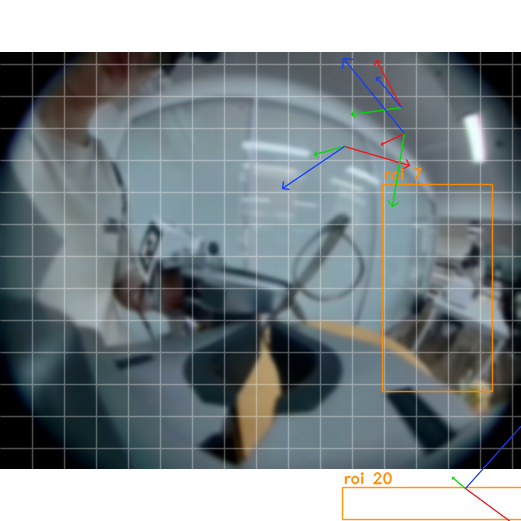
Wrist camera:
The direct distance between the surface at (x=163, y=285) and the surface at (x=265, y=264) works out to 66cm.
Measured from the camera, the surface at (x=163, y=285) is 10cm away.
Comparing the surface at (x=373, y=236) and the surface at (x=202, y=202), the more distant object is the surface at (x=373, y=236).
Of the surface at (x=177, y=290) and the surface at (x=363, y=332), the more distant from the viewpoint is the surface at (x=363, y=332).
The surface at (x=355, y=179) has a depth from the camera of 75cm.
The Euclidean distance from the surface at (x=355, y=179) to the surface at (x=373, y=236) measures 51cm.
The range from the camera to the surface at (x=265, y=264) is 75cm.
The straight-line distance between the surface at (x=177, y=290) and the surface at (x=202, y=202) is 69cm.
